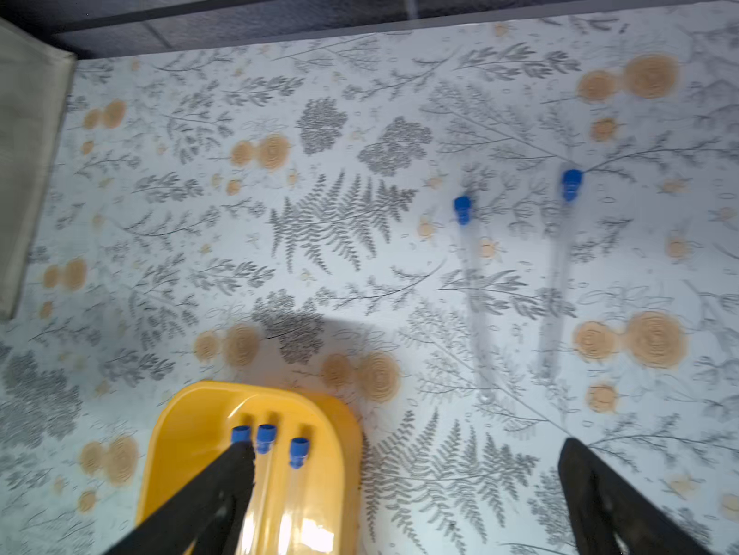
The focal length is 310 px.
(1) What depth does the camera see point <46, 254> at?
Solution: 44.7 cm
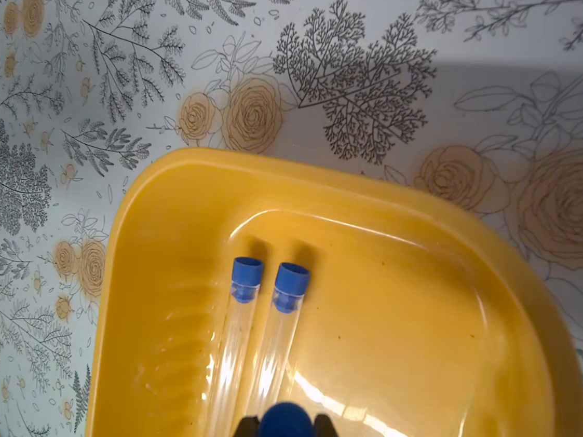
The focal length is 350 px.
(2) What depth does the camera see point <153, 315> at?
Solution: 16.7 cm
